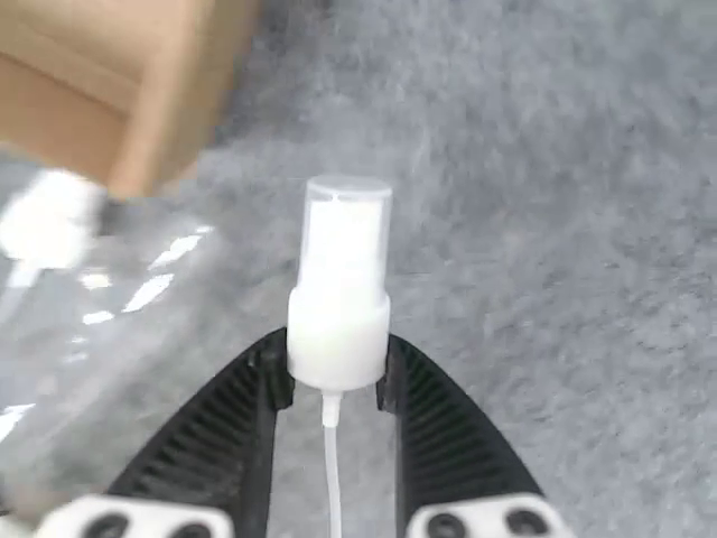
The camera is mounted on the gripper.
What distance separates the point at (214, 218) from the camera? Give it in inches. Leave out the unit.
7
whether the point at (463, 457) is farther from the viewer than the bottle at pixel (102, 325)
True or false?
false
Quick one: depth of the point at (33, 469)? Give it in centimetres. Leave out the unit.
22
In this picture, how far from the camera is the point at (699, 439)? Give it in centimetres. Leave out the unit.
22
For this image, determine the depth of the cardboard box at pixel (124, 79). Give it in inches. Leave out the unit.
6
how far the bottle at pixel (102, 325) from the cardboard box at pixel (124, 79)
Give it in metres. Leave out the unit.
0.09
